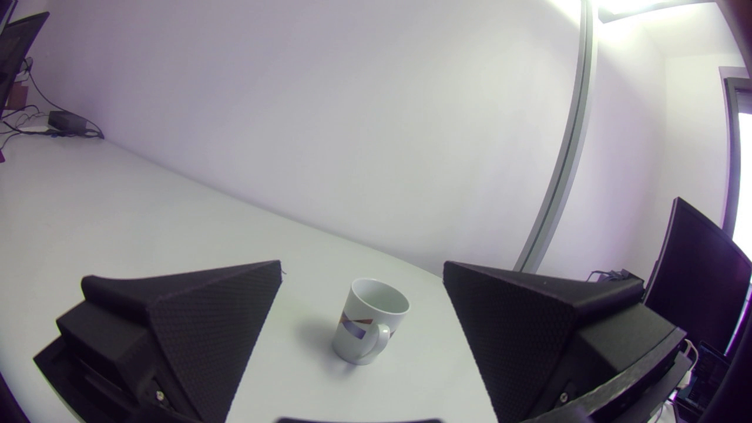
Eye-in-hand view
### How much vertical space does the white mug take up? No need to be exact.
0.10 m

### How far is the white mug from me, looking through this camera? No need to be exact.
0.28 m

